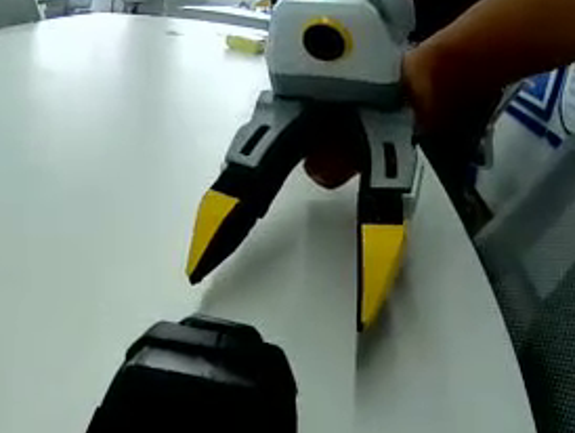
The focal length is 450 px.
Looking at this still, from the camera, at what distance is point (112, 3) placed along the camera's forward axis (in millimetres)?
4892

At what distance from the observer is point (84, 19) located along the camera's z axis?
1.469 metres

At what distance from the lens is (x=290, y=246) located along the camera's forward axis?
0.299m

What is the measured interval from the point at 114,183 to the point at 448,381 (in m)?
0.268

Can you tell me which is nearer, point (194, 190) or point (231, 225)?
point (231, 225)

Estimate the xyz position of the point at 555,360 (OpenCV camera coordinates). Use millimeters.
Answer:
(200, 88, 267)

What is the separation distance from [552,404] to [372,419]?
159mm

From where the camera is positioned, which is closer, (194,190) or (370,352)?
(370,352)

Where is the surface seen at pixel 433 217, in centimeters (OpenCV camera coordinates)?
(14.2, -0.4, 41.7)

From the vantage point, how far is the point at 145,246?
0.850 ft

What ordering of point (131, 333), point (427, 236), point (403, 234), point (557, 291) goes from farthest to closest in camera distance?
1. point (427, 236)
2. point (557, 291)
3. point (403, 234)
4. point (131, 333)

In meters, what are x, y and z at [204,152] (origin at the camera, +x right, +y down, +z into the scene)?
(-0.076, -0.061, 0.411)

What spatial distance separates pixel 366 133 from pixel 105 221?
17.3 cm

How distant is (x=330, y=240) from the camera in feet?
1.051

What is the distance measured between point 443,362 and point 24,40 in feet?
3.735

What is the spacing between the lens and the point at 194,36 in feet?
4.069

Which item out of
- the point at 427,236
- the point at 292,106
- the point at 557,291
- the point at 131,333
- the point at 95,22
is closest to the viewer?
the point at 131,333

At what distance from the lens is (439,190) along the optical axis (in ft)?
1.627

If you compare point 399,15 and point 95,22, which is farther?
point 95,22

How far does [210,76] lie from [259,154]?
1.785 feet

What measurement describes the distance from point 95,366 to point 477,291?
0.910 feet

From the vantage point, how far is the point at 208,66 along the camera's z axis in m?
0.820

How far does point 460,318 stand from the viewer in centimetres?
28.2
